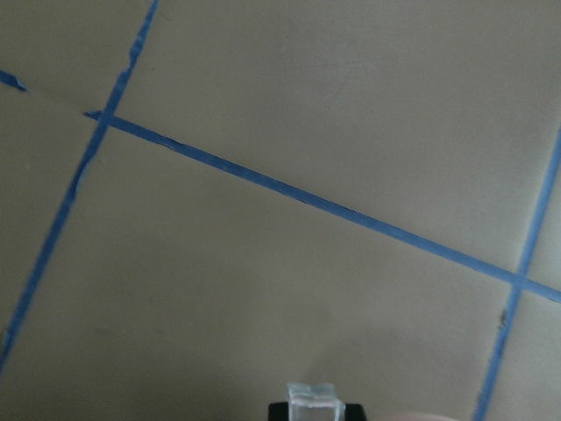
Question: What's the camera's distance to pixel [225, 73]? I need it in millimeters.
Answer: 373 mm

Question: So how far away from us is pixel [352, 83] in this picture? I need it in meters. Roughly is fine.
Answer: 0.38 m

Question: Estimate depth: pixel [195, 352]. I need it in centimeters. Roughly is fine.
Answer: 35 cm

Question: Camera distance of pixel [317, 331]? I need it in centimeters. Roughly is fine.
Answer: 36 cm

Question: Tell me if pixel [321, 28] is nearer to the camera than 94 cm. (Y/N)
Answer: Y

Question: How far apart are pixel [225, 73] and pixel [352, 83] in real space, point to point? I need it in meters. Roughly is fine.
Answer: 0.12 m

